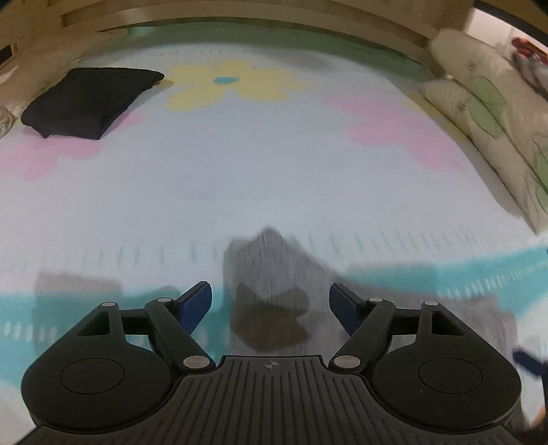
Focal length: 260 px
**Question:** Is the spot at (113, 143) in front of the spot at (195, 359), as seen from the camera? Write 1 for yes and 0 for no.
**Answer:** 0

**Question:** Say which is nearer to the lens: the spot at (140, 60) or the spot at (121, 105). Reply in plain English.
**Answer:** The spot at (121, 105) is closest.

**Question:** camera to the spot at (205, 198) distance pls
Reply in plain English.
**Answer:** Around 0.232 meters.

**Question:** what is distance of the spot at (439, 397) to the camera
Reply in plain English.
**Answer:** I'd say 0.042 meters.

